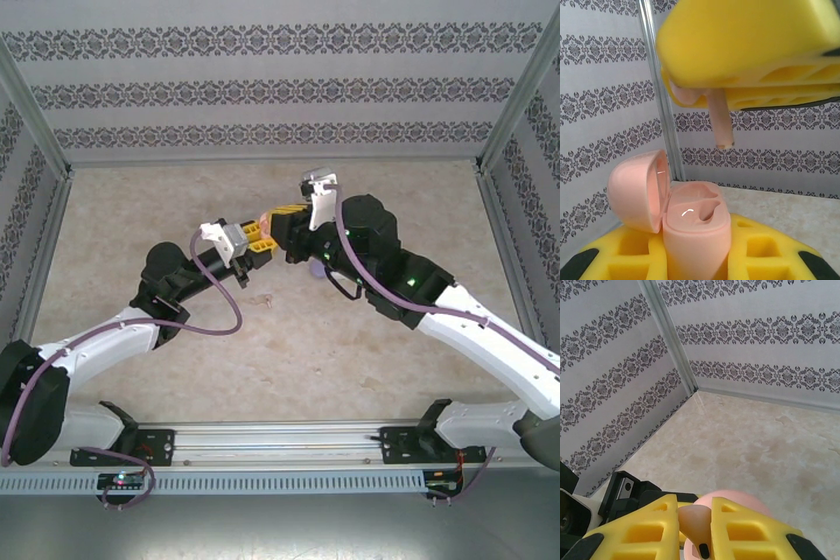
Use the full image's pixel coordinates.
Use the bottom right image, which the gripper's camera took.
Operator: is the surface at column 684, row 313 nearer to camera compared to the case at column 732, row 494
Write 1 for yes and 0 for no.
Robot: 0
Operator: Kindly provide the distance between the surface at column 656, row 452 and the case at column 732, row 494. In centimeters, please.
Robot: 59.6 cm
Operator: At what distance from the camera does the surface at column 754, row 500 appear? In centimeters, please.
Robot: 11.9 cm
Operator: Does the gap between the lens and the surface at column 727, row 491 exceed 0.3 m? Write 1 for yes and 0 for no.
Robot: 0
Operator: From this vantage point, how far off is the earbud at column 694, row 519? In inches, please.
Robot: 3.5 in
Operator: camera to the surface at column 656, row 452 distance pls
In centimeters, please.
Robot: 69.6 cm
